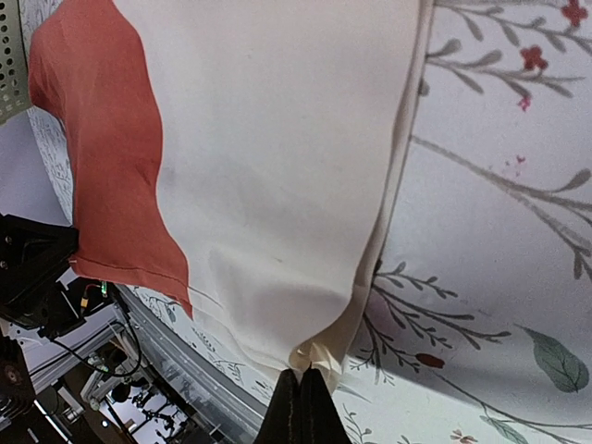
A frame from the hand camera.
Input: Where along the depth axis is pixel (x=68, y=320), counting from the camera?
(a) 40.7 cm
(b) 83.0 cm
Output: (a) 40.7 cm
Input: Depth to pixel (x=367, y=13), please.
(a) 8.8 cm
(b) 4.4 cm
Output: (b) 4.4 cm
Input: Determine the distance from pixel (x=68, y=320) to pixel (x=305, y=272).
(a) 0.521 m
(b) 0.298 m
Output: (a) 0.521 m
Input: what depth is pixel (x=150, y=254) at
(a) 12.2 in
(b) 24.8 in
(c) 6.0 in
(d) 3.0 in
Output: (c) 6.0 in
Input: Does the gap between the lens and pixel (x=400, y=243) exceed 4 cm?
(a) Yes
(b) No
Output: (a) Yes
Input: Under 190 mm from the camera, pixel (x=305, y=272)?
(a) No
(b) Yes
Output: (b) Yes
